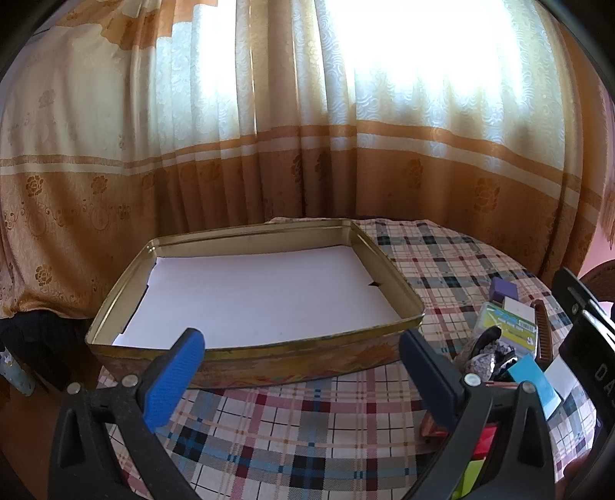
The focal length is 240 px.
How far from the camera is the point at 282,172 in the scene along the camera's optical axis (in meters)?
0.602

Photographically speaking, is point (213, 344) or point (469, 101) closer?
point (213, 344)

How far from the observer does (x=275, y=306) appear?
0.784 feet

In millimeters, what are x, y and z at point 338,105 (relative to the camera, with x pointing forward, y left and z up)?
(463, -89, 377)

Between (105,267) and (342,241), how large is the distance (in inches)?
39.42

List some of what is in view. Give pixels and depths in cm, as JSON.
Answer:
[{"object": "paper-lined tin tray", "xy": [292, 358], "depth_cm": 15.0}]

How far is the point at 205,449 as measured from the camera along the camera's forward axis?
4.59 inches

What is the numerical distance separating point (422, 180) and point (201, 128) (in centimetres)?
75.9

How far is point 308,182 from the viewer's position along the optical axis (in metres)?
0.619

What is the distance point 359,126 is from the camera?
0.453 m

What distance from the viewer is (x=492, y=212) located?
0.374m

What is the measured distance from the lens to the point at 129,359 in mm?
131

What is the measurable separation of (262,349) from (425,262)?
0.272 meters

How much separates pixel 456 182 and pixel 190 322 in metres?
0.567

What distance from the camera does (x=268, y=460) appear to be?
0.115 meters

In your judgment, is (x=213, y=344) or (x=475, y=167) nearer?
(x=213, y=344)

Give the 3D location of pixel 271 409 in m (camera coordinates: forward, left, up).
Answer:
(0.152, 0.022, -0.110)

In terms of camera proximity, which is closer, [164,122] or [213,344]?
[213,344]
